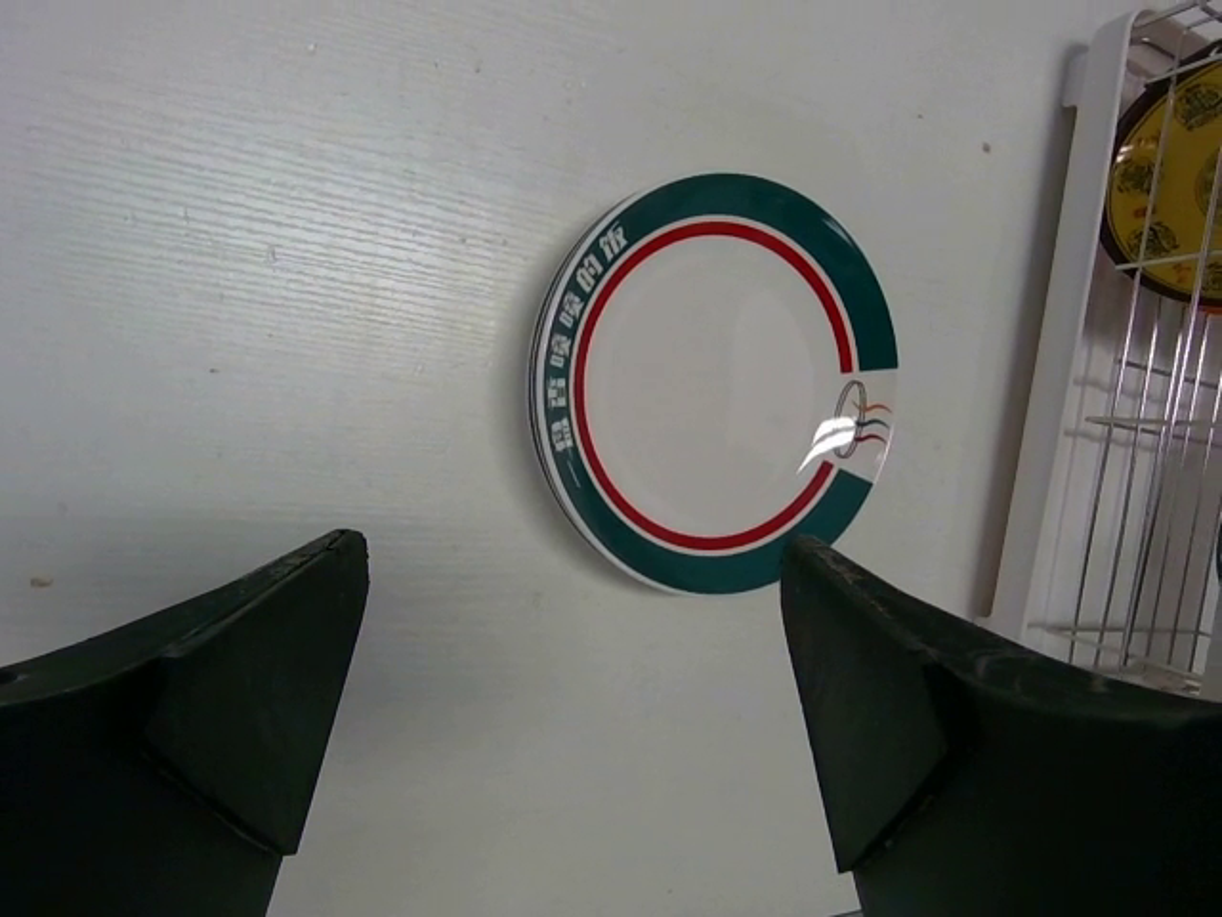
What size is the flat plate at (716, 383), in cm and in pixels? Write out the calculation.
Real size ≈ 19.3 cm
Edges: (714, 174), (714, 595)
Size in pixels = 595 − 174 = 421 px
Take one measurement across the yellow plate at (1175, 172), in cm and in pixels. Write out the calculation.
Real size ≈ 12.0 cm
Edges: (1160, 79), (1160, 295)
Size in pixels = 295 − 79 = 216 px
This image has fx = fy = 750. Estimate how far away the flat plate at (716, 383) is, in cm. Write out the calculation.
Depth = focal length × real size / size in pixels = 750 × 19.3 / 421 = 34.4 cm
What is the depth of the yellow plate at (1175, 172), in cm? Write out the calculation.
Depth = focal length × real size / size in pixels = 750 × 12.0 / 216 = 41.7 cm
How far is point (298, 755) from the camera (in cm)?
11.8
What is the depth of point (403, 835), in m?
0.347
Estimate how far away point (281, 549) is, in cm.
31.1
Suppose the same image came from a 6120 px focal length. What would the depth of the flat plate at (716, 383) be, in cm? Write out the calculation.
Depth = focal length × real size / size in pixels = 6120 × 19.3 / 421 = 280.6 cm
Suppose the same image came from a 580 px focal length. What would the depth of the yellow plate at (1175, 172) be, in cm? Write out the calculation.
Depth = focal length × real size / size in pixels = 580 × 12.0 / 216 = 32.2 cm
